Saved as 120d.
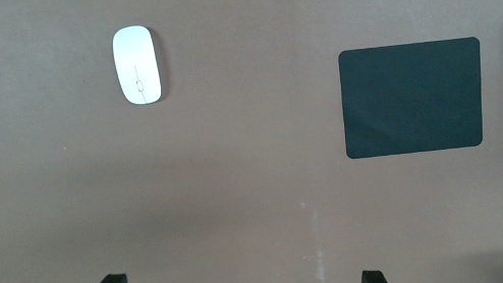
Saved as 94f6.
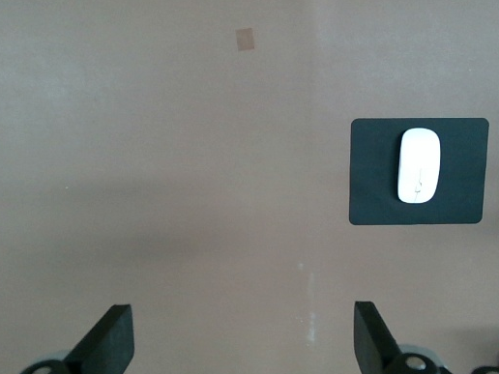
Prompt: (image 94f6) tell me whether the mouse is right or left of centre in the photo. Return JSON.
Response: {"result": "right"}

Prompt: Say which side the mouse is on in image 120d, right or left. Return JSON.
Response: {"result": "left"}

